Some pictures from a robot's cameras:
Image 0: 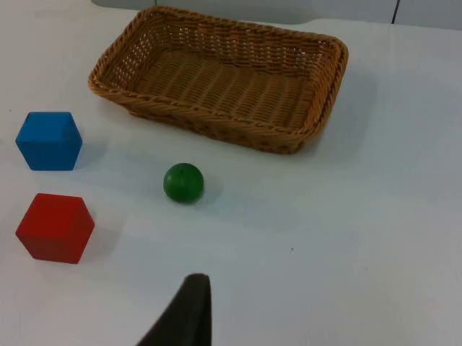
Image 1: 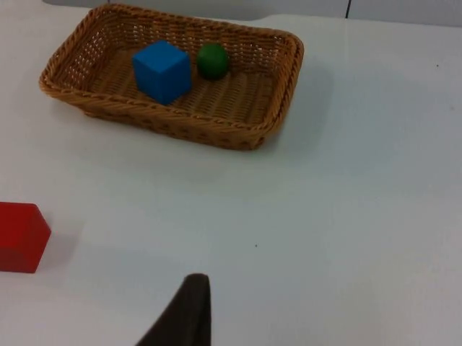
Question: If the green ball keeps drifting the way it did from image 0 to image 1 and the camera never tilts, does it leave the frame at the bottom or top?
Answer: Top.

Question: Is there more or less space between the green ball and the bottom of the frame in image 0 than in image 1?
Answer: Less.

